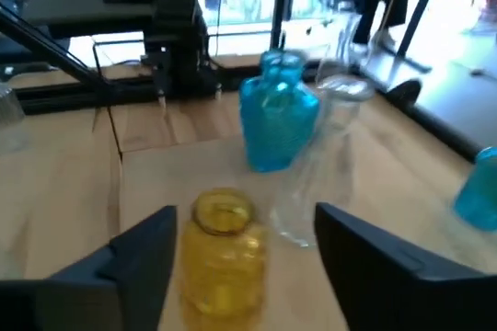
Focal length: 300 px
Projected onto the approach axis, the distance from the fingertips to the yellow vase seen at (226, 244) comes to 40 mm.
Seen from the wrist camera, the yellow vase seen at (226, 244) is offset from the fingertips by 6 mm to the left.
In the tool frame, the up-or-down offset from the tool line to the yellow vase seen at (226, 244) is 40 mm down.
